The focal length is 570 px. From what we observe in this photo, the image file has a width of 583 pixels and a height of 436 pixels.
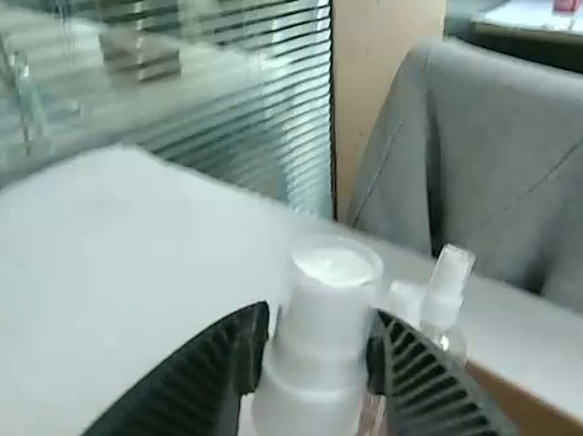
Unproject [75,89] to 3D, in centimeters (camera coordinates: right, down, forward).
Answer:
(-28.7, -17.1, 79.2)

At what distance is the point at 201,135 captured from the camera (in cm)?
98.7

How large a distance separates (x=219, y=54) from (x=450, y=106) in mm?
568

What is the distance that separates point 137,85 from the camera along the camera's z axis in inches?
34.06

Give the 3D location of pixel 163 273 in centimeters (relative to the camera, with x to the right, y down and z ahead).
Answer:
(-12.3, 5.4, 55.9)

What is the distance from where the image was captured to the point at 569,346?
0.45 metres

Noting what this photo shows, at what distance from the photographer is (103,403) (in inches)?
16.47

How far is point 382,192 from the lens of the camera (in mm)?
573

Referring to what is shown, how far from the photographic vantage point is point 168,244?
0.60m

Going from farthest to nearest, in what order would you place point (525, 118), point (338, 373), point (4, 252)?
point (4, 252), point (525, 118), point (338, 373)

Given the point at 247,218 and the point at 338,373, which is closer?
the point at 338,373

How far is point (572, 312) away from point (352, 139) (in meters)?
0.75

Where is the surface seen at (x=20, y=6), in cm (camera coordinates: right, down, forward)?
(-31.9, -24.9, 70.9)

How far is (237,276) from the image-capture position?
55.1 cm

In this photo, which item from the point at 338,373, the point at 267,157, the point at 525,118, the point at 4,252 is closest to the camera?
the point at 338,373

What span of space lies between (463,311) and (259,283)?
0.19 meters

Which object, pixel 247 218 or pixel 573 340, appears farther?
pixel 247 218

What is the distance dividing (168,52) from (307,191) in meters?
0.49

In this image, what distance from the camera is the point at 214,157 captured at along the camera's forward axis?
1.02 meters

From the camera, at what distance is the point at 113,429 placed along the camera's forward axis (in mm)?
89

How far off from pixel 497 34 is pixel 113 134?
1.08m

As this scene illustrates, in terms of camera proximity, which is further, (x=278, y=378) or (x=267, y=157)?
(x=267, y=157)

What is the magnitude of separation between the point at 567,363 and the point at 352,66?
78.1cm
